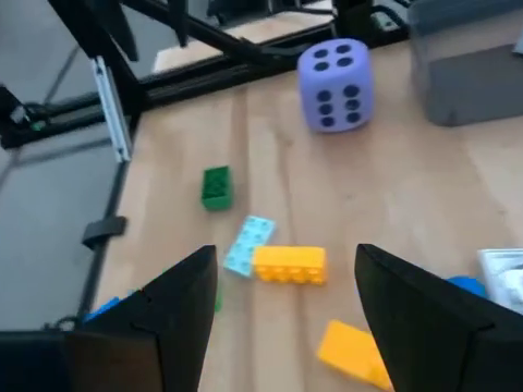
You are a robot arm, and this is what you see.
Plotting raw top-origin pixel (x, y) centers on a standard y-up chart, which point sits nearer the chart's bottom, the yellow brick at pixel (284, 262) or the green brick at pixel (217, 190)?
The green brick.
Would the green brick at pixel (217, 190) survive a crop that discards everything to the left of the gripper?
No.
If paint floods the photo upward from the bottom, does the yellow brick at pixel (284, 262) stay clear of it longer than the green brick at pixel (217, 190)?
No.
